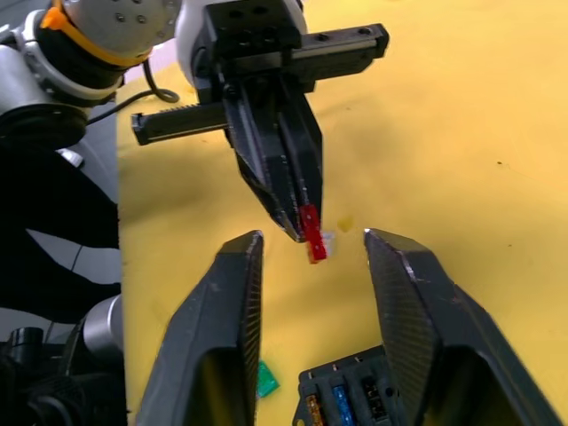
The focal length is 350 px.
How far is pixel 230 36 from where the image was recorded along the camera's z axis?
134 millimetres

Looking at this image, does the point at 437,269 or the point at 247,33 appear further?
the point at 247,33

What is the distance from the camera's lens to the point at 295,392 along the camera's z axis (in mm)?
204

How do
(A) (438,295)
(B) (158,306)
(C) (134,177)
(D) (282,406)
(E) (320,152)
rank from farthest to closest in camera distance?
1. (C) (134,177)
2. (B) (158,306)
3. (D) (282,406)
4. (E) (320,152)
5. (A) (438,295)

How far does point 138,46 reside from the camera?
221 millimetres

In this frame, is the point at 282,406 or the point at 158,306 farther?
the point at 158,306

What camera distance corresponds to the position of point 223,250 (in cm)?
8.2

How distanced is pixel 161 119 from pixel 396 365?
14.3 centimetres

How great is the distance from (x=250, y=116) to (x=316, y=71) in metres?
0.045

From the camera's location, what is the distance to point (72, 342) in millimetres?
399

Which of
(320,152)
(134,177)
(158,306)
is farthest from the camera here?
(134,177)

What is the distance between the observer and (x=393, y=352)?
0.080m

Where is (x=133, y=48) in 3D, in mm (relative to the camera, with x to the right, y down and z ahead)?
(-93, -105, 221)

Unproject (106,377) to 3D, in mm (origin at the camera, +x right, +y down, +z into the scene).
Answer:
(-172, 164, 346)

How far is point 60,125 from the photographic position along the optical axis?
25.7 cm

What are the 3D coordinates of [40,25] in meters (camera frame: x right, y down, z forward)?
(-0.147, -0.115, 0.213)

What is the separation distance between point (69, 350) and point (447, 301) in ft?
1.448

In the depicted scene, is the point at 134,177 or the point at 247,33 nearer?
the point at 247,33

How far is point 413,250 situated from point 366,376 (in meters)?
0.128

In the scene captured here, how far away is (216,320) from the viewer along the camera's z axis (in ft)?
0.204

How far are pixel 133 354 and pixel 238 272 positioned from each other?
0.209 metres

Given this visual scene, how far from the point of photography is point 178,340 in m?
0.061
